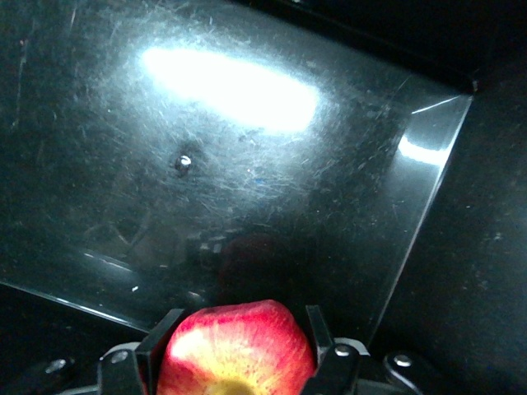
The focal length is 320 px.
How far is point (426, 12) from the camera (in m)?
0.15
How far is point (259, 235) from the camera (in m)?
0.19
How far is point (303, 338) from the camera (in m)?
0.13
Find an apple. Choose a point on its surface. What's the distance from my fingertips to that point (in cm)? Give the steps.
Where the fingertips would meet: pixel (246, 321), depth: about 16.4 cm
Apple: pixel (245, 349), depth: about 12.2 cm
Ahead = object depth - fingertip depth = 12.2 - 16.4 = -4.2 cm
Right of the fingertips: about 0.3 cm
Down from the fingertips: about -0.5 cm
Distance = sqrt(ahead^2 + right^2 + down^2) = sqrt((-4.2)^2 + 0.3^2 + (-0.5)^2) = 4.2 cm
